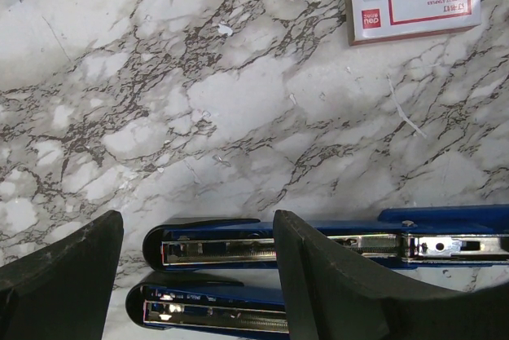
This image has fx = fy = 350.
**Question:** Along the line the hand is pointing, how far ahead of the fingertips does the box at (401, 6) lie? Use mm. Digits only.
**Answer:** 110

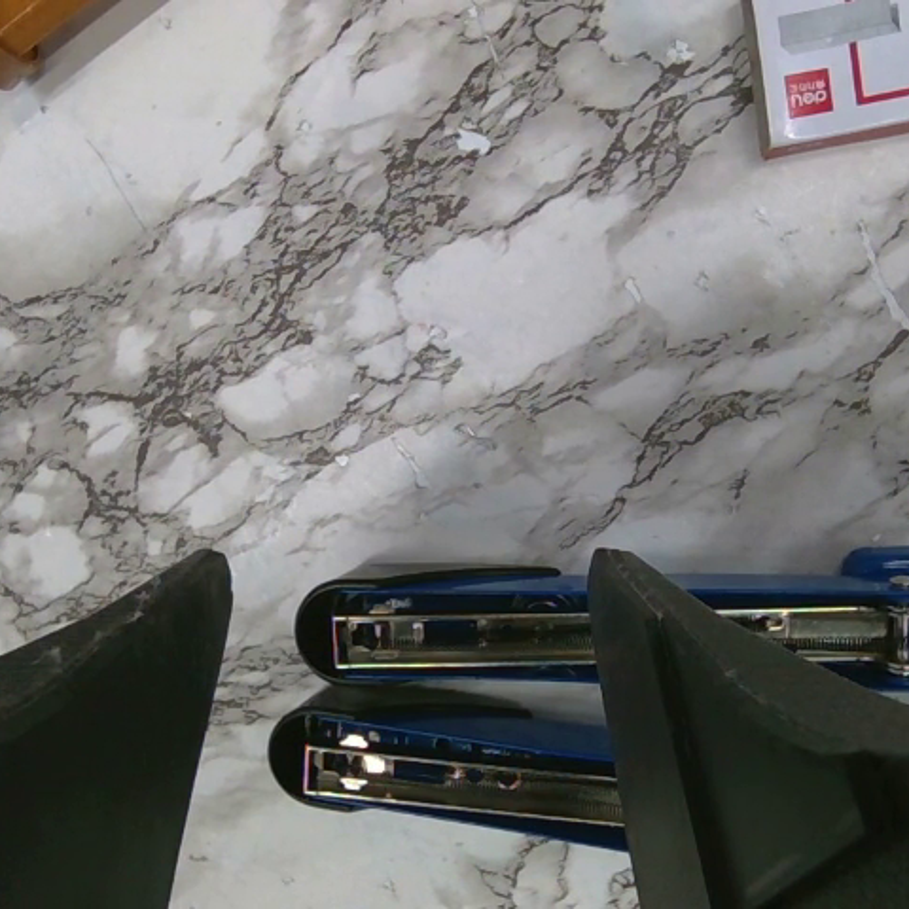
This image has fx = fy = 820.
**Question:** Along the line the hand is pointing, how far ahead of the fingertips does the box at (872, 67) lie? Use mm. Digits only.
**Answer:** 107

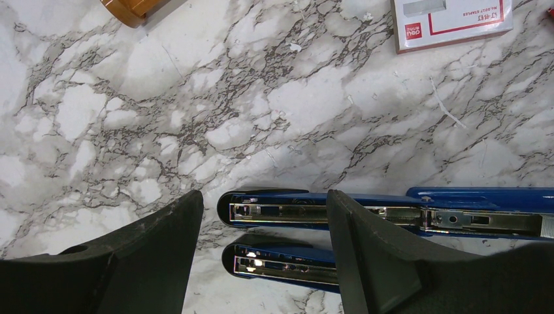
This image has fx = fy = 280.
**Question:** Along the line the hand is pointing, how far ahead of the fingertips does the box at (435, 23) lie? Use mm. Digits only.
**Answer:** 104

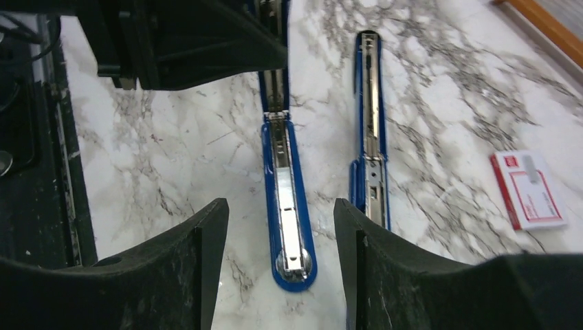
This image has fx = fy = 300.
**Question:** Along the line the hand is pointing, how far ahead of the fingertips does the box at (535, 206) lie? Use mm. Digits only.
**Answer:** 49

